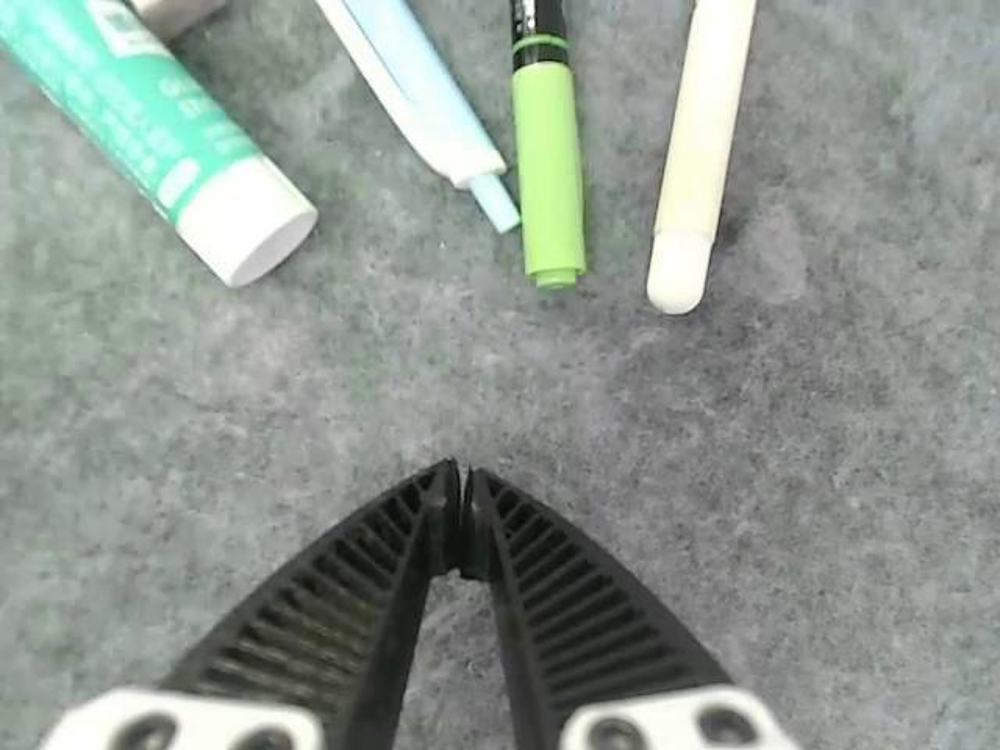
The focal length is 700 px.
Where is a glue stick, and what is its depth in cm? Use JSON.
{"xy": [157, 135], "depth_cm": 11.3}
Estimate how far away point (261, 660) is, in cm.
8.2
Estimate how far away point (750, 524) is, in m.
0.145
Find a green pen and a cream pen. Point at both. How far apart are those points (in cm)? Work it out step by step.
Green pen: at (546, 157), depth ~ 13.1 cm
Cream pen: at (702, 141), depth ~ 14.2 cm
Difference in the image plane ~ 3.2 cm
Depth difference = 14.2 - 13.1 = 1.1 cm
Distance = sqrt(difference in the image plane**2 + depth difference**2) = sqrt(3.2**2 + 1.1**2) = 3.4 cm
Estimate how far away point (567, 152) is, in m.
0.131
